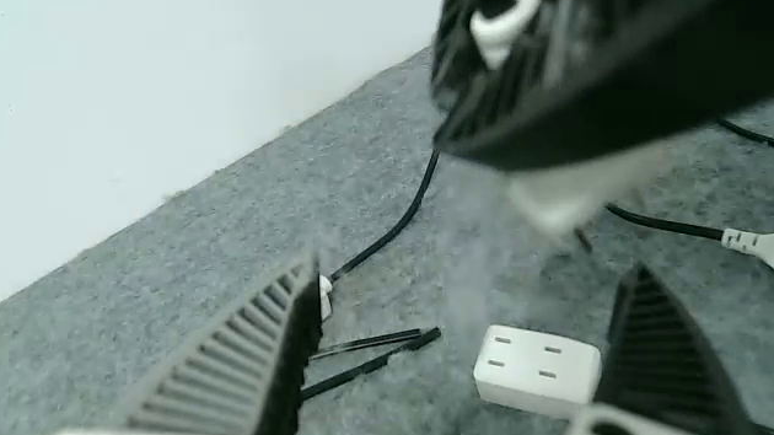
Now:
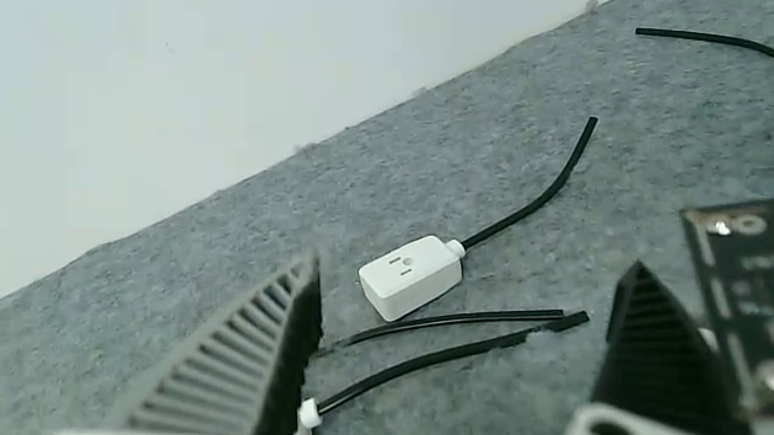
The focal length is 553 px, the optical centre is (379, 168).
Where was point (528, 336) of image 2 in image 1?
[390, 358]
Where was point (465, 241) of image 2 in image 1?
[333, 274]
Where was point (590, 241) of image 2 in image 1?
[440, 261]
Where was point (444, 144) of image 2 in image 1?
[310, 180]
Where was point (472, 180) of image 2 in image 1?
[337, 213]
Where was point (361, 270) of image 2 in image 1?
hidden
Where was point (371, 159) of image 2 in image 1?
[241, 201]
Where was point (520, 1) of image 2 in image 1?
[370, 39]
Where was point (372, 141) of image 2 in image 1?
[242, 183]
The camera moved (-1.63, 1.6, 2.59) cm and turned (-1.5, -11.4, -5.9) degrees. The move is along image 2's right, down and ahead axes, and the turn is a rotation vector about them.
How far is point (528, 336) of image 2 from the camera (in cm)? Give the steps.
Match in image 1: (390, 358)
Lens distortion: small
With the camera's turn undone = (390, 358) rotated by (1.5, 11.4, 5.9) degrees = (482, 351)
Parallax in x = 482 - 528 = -46 px
Pixels from centre = 482 - 379 = 103 px
Depth = (focal length * move right - pixels from centre * move ahead) / parallax = (553 * (-1.63) - 103 * 2.59) / (-46) = (-901.39 - 266.77) / (-46) = -1168.16 / (-46) = 25.4 cm
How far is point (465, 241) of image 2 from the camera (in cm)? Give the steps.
Match in image 1: (333, 274)
Lens distortion: small
With the camera's turn undone = (333, 274) rotated by (1.5, 11.4, 5.9) degrees = (433, 260)
Parallax in x = 433 - 465 = -32 px
Pixels from centre = 433 - 379 = 54 px
Depth = (focal length * move right - pixels from centre * move ahead) / parallax = (553 * (-1.63) - 54 * 2.59) / (-32) = (-901.39 - 139.86) / (-32) = -1041.25 / (-32) = 32.5 cm
